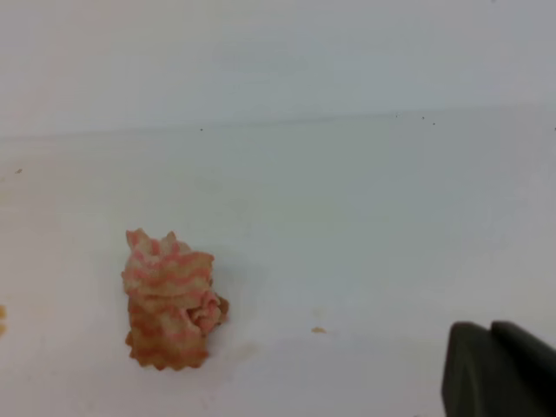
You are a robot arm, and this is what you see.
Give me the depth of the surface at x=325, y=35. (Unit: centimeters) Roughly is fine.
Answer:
51 cm
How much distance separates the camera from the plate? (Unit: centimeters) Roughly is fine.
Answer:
not in the image
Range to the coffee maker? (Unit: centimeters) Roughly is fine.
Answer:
not in frame
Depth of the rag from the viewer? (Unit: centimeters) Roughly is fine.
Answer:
34 cm
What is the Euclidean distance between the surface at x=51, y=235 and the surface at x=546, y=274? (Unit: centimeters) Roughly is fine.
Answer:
39 cm
